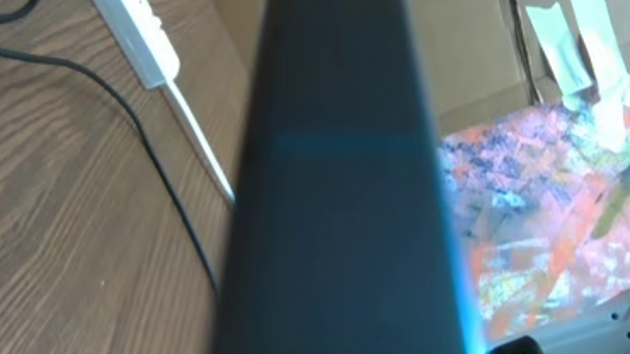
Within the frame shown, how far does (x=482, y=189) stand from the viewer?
1.06 meters

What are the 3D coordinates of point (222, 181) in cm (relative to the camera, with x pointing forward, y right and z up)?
(60.9, -10.1, -0.5)

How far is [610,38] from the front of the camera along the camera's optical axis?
2.992ft

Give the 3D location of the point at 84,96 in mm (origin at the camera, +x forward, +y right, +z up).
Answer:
(414, -170, 60)

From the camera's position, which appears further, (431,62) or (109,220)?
(431,62)

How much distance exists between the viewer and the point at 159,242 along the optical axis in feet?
1.45

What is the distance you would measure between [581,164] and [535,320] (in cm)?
39.6

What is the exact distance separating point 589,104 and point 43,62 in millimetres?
916

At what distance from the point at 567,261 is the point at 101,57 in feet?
3.36

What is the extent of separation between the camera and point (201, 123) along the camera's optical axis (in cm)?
63.2

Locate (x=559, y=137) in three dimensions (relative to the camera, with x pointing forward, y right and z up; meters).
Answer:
(1.009, 0.452, 0.074)

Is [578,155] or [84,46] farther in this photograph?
[578,155]

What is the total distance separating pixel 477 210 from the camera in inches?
42.59

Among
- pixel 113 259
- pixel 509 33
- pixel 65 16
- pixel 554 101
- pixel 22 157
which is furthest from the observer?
pixel 554 101

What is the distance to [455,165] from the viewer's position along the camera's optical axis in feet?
3.39

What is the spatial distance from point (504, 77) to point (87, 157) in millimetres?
753

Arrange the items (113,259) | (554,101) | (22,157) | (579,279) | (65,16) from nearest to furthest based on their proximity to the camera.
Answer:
(22,157) → (113,259) → (65,16) → (554,101) → (579,279)

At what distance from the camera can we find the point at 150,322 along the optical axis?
39.2 centimetres

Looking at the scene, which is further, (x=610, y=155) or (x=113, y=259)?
(x=610, y=155)

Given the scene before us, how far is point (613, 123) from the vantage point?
3.275ft

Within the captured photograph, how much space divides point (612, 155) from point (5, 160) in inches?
40.43

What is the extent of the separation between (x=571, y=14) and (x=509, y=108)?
179 millimetres

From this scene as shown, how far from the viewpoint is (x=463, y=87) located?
0.95m
